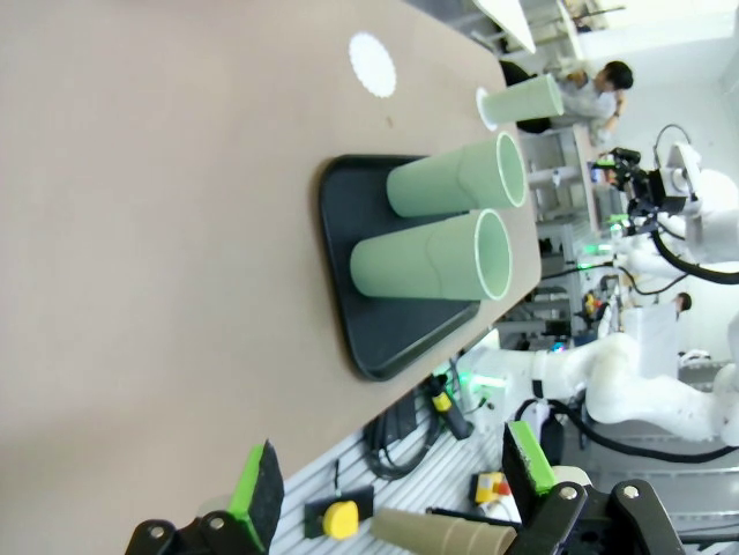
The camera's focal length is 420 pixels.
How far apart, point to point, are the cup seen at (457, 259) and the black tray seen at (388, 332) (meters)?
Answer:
Close to 0.175 m.
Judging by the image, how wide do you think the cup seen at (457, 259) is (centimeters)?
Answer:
Looks like 7.0 cm.
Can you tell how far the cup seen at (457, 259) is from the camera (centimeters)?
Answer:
Roughly 36.7 cm from the viewpoint.
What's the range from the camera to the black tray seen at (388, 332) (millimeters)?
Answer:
Roughly 513 mm.
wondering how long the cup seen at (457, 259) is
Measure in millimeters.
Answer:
About 172 mm.
